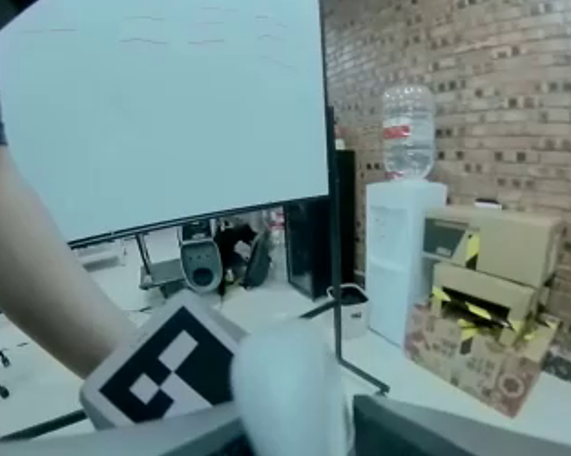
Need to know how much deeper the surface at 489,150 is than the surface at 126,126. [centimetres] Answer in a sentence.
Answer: Subtracting the depth of the surface at 126,126 from that of the surface at 489,150 gives 46.9 centimeters.
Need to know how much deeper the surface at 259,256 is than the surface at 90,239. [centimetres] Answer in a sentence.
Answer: Subtracting the depth of the surface at 90,239 from that of the surface at 259,256 gives 158.9 centimeters.
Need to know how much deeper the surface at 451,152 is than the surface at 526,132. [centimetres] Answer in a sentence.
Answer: Subtracting the depth of the surface at 526,132 from that of the surface at 451,152 gives 34.2 centimeters.
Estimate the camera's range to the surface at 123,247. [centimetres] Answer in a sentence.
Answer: The surface at 123,247 has a depth from the camera of 331.3 centimeters.
